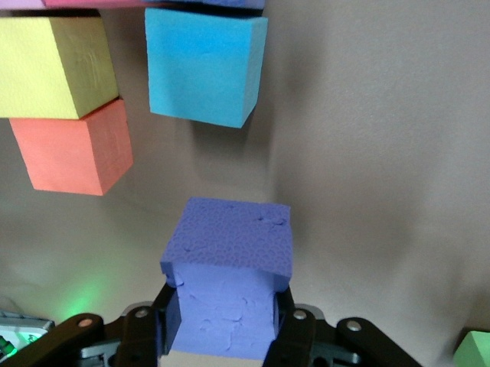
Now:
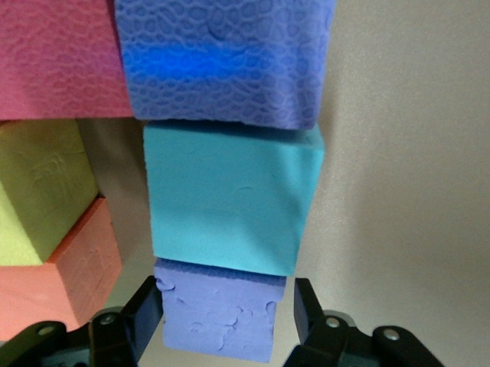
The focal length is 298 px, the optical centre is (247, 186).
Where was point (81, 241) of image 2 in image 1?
[104, 119]
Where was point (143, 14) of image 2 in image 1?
out of view
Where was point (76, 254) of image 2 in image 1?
[100, 126]
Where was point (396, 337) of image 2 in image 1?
on the gripper
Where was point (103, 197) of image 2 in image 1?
[122, 99]
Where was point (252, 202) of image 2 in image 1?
[212, 64]
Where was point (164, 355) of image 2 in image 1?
hidden
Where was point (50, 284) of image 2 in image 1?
[81, 139]
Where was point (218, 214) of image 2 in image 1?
[191, 75]
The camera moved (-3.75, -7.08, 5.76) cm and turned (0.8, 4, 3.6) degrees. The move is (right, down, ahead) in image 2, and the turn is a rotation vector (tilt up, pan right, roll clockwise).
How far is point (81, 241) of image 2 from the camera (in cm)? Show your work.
In image 1: (104, 119)
Lens distortion: small
Without the rotation = (104, 119) rotated by (-0.8, -4, -3.6) degrees = (74, 131)
Disparity in y = 131 - 241 = -110 px
Pixels from centre = 131 - 186 = -55 px
Depth = (focal length × move down - pixels from centre × move ahead) / disparity = (298 × (-7.08) - (-55) × 5.76) / (-110) = (-2109.84 - (-316.8)) / (-110) = -1793.04 / (-110) = 16.3 cm
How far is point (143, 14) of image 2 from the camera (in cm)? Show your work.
In image 1: out of view, so can't triangulate
Depth by eye ≈ 7.8 cm
